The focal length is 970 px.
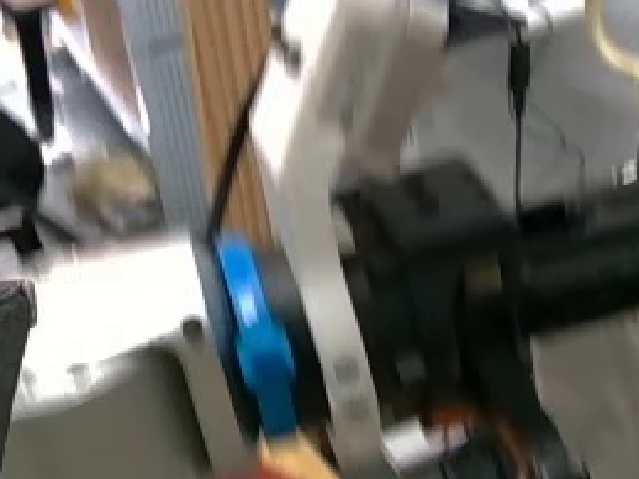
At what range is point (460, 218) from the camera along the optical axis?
0.789 feet

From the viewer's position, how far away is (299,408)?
235 mm

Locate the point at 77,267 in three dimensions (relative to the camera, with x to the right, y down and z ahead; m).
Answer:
(-0.064, 0.007, 0.255)

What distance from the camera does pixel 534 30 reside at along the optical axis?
1.157m

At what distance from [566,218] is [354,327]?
7.0cm

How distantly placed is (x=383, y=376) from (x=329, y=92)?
7.1 centimetres

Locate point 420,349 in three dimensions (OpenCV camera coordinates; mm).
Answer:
(25, 27, 241)

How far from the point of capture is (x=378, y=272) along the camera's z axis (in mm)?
236

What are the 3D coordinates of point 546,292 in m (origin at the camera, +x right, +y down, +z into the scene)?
(0.057, 0.013, 0.246)

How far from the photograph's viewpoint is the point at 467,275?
0.789 ft

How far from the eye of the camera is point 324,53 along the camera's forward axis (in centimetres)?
21.7

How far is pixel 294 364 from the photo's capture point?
0.756 ft

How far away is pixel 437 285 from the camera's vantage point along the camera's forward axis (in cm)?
23.9

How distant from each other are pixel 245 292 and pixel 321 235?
0.083 feet

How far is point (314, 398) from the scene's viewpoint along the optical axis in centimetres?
23.5
